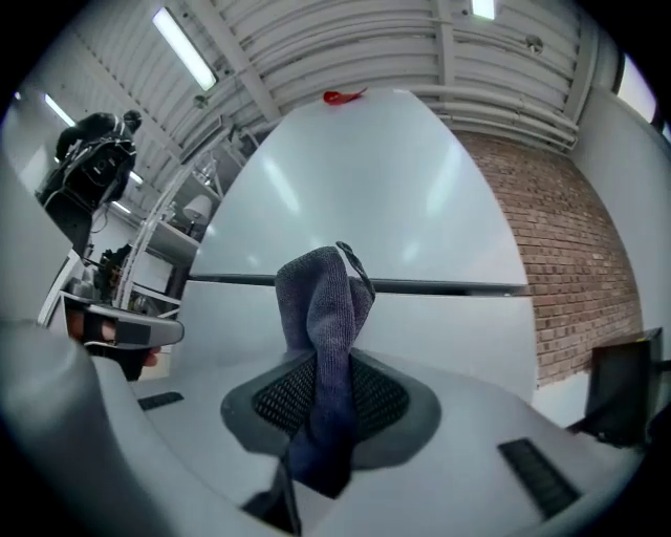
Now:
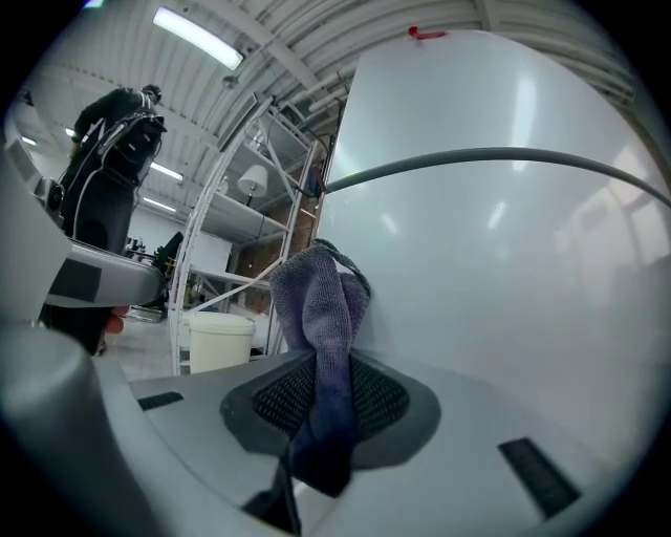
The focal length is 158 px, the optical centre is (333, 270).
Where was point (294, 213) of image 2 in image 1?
hidden
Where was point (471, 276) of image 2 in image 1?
[203, 341]
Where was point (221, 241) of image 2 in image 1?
[163, 263]
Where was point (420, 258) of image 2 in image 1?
[195, 329]
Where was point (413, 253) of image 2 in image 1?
[194, 326]
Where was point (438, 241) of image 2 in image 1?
[200, 323]
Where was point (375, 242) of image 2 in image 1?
[189, 317]
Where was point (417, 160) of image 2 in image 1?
[209, 276]
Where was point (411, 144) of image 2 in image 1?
[214, 261]
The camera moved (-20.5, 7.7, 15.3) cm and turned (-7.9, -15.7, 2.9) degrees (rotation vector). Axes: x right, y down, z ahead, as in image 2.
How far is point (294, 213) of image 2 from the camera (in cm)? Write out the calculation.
Match in image 1: hidden, so can't triangulate
Estimated depth ≈ 112.5 cm
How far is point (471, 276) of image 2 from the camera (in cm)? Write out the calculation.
Match in image 1: (203, 341)
Lens distortion: too large to triangulate
Estimated depth ≈ 7.7 cm
